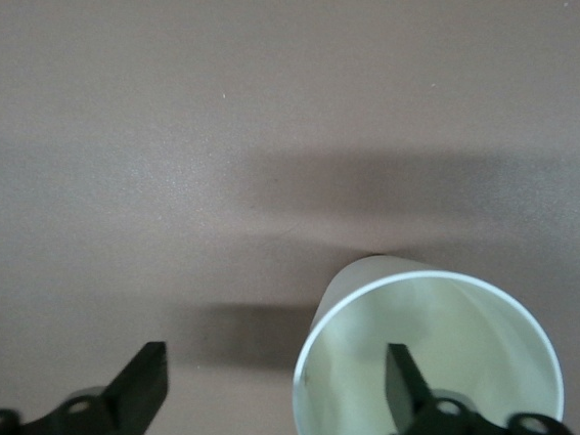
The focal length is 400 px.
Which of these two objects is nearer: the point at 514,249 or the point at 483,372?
the point at 483,372

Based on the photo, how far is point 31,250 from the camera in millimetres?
204

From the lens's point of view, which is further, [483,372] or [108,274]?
[108,274]

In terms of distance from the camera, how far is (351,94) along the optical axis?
0.621 ft

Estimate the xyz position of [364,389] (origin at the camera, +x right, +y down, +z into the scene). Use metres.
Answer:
(0.035, 0.081, 0.186)

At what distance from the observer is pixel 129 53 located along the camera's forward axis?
0.636 feet

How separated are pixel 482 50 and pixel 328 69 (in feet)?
0.240

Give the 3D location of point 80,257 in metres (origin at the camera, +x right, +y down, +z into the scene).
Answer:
(-0.106, 0.020, 0.203)

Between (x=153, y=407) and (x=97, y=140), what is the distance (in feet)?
0.422

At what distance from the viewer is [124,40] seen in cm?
19.4

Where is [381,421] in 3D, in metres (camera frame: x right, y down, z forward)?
(0.040, 0.089, 0.171)

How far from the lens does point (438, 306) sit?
19.2cm

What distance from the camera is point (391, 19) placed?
0.186 meters

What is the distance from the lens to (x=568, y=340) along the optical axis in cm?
19.2

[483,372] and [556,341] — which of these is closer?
[483,372]

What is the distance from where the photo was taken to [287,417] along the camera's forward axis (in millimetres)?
203

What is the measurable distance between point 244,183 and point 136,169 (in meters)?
0.055

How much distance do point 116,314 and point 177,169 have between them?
81mm

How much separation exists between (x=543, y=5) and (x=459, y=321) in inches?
6.05

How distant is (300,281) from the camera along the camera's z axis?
0.197 m
